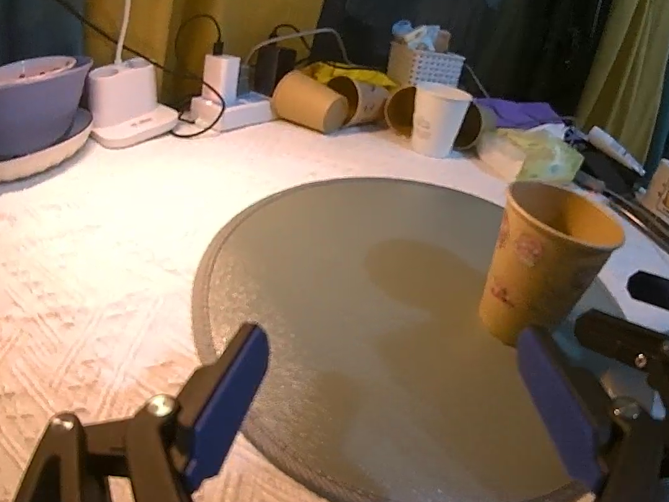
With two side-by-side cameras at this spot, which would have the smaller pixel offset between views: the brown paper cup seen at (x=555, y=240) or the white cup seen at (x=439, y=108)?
the white cup
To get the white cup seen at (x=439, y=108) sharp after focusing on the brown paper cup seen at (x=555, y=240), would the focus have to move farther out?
yes
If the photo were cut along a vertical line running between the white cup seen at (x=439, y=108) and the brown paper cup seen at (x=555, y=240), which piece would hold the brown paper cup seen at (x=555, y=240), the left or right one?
right
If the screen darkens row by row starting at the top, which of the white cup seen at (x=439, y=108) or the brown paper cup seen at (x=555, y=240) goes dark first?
the white cup
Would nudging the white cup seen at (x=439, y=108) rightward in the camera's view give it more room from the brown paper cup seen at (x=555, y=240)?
no
